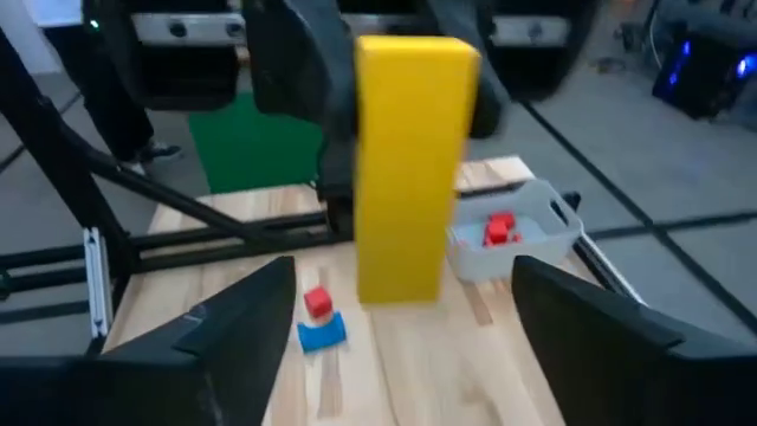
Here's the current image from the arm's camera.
pointing at the yellow bar block: required horizontal and vertical move
Left: 0.2 cm, up: 3.1 cm
Let me know the depth of the yellow bar block.
About 10.0 cm
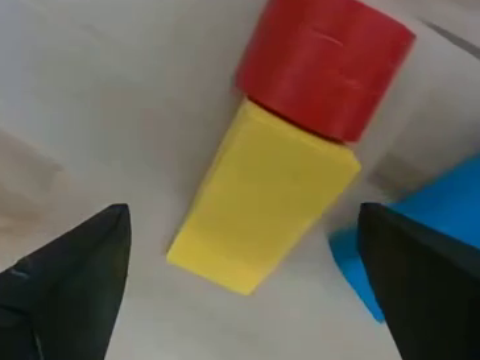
pointing at the yellow block located at (x=259, y=198): required horizontal and vertical move
Right: 0.1 cm, up: 0.7 cm
Let me know the depth of the yellow block located at (x=259, y=198).
About 10.9 cm
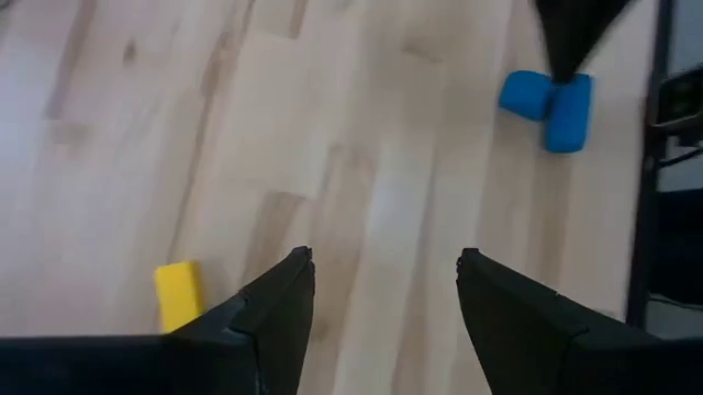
pointing at the yellow block: required horizontal and vertical move
Left: 13.7 cm, down: 9.3 cm
Let me know the depth of the yellow block.
About 25.2 cm
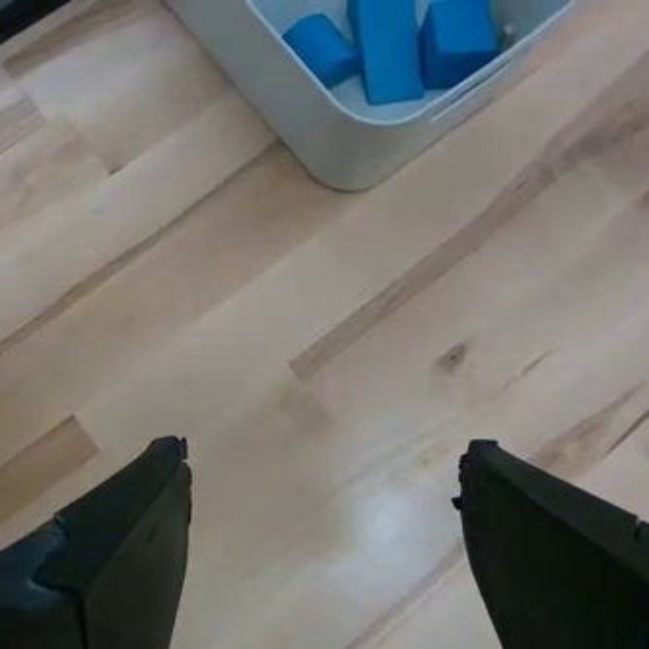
pointing at the blue-block bin located at (x=372, y=135): required horizontal and vertical move
Right: 3.1 cm, up: 5.3 cm
Let me know the depth of the blue-block bin located at (x=372, y=135).
About 25.2 cm
